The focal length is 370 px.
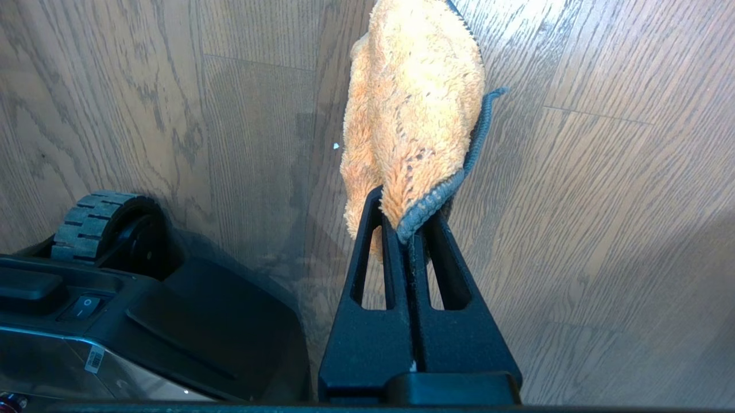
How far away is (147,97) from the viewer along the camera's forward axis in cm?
43.7

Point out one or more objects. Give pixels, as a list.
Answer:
- cloth [411,108]

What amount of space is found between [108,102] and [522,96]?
1.591 ft

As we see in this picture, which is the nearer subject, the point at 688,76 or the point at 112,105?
the point at 688,76

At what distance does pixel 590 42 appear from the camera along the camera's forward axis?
14.84 inches

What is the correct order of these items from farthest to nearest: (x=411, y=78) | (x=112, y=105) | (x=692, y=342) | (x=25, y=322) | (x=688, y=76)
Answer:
(x=692, y=342) → (x=112, y=105) → (x=688, y=76) → (x=25, y=322) → (x=411, y=78)

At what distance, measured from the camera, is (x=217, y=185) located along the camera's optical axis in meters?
0.486

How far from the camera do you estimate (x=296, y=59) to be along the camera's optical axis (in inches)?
15.92

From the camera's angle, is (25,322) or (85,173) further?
(85,173)

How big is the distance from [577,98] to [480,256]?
0.750ft

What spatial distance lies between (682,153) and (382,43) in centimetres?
45.3

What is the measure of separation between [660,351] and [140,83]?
2.712 ft

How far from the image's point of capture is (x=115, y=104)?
44.4 centimetres

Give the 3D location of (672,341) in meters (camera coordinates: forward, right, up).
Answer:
(0.556, 0.470, -0.215)

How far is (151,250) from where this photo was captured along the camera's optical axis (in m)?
0.497

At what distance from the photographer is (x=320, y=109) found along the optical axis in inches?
16.88

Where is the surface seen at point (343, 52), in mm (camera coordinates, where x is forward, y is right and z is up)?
(398, -26, 161)

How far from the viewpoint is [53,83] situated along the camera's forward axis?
17.19 inches
